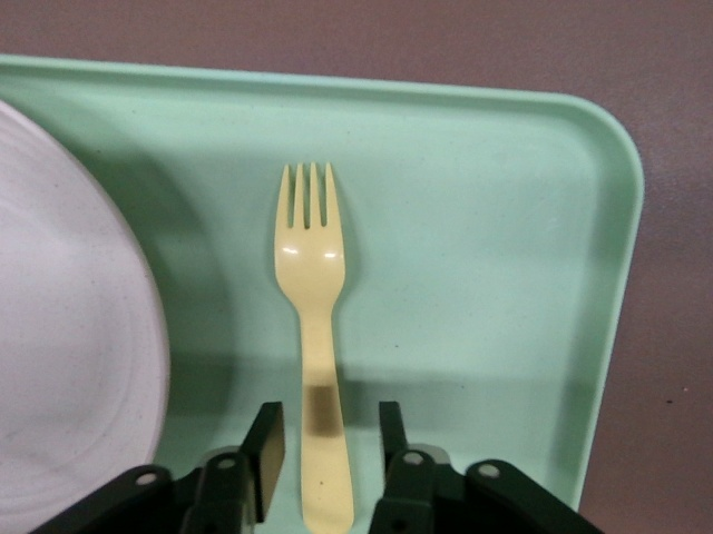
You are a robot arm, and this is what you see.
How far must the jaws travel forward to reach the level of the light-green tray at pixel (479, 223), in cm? 1.0 centimeters
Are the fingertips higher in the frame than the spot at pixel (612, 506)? yes
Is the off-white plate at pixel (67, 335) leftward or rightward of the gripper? left
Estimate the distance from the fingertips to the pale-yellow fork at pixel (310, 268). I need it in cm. 6.0 centimeters
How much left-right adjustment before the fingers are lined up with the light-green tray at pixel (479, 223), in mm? right: 57 millimeters
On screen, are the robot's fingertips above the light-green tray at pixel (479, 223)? no
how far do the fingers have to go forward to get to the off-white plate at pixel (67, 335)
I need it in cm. 2.2 centimeters
